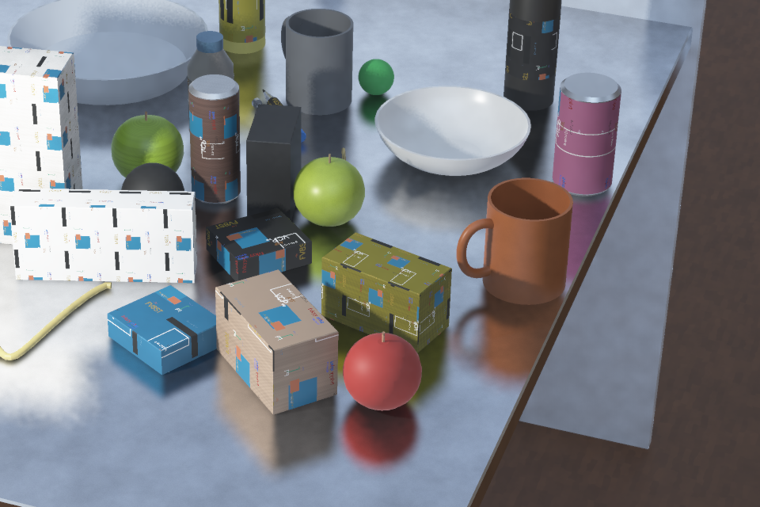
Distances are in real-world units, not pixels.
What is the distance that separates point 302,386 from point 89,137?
565 millimetres

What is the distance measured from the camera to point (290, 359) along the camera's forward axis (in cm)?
176.1

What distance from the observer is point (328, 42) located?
2228 millimetres

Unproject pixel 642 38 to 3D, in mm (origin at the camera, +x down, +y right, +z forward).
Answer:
(-273, 333, 2472)

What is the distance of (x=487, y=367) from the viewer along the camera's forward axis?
6.087 ft

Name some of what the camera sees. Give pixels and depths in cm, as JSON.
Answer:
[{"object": "box", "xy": [104, 235], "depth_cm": 193.5}]

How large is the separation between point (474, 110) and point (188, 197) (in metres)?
0.441

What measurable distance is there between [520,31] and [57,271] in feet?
2.070

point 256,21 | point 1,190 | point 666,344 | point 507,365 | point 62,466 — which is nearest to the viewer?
point 62,466

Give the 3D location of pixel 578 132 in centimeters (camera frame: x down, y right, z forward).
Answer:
(-13.0, 21.3, 208.9)

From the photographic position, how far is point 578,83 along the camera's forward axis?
2.095 metres

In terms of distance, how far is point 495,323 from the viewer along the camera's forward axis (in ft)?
6.297

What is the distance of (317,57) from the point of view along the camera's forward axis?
2237 millimetres

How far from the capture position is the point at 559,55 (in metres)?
2.424

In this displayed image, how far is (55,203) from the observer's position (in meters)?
1.923

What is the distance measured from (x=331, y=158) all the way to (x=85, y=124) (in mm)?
350

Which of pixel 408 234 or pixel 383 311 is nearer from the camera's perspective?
pixel 383 311

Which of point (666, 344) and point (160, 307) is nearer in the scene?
point (160, 307)
